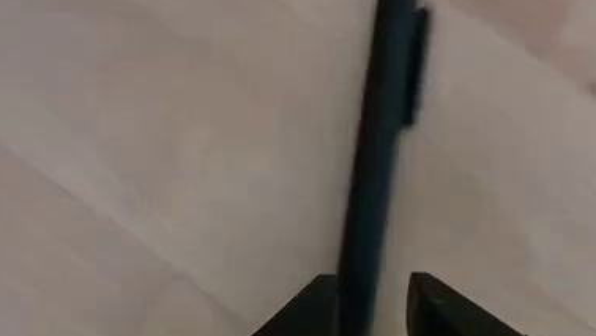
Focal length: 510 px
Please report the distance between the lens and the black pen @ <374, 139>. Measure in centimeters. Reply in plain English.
The z-distance from the camera to the black pen @ <374, 139> is 12.1 cm.
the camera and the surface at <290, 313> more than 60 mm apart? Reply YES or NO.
YES.
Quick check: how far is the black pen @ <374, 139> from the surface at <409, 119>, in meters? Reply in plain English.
A straight line from the black pen @ <374, 139> to the surface at <409, 119> would be 0.011 m long.
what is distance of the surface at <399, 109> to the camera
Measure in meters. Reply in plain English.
The camera is separated from the surface at <399, 109> by 0.123 m.
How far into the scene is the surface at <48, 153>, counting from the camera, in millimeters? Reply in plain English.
From the lens, the surface at <48, 153> is about 134 mm away.
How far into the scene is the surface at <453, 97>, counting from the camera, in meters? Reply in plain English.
The surface at <453, 97> lies at roughly 0.127 m from the camera.
